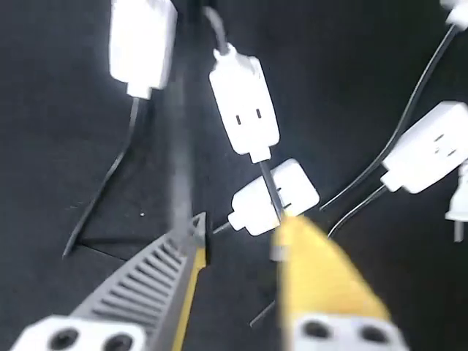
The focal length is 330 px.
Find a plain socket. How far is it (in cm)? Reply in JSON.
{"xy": [141, 44], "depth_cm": 18.4}
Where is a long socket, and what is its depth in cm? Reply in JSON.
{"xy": [244, 110], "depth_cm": 18.7}
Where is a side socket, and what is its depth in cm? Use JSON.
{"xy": [428, 151], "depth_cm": 19.0}
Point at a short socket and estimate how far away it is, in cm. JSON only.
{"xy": [278, 195], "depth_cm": 20.1}
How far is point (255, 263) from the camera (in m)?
0.240
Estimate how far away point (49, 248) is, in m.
0.250
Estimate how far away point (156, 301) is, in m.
0.086
